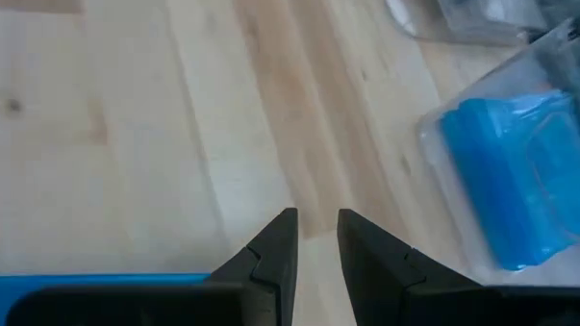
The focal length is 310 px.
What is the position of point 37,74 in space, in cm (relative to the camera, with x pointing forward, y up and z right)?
(14.7, 4.2, -11.9)

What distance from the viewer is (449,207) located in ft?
0.81

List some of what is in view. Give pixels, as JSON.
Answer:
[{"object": "blue case", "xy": [94, 278]}]

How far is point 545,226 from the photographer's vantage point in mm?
252

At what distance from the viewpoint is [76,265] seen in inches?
5.17

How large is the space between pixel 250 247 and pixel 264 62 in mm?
159

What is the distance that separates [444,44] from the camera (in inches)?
12.49

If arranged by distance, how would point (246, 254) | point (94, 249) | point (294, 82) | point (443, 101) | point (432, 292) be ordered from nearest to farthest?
1. point (432, 292)
2. point (246, 254)
3. point (94, 249)
4. point (294, 82)
5. point (443, 101)

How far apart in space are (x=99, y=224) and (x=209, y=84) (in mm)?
95

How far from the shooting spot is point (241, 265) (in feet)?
0.22

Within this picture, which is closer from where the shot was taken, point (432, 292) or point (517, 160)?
point (432, 292)

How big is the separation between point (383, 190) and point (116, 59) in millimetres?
183

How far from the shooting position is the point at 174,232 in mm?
153

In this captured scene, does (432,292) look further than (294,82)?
No

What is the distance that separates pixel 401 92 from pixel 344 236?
0.20 metres

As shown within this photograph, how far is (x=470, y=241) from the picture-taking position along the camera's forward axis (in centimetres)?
24.7

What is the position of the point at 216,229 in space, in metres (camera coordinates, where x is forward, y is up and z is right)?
(0.162, -0.034, -0.038)

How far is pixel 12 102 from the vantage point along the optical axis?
5.47 inches
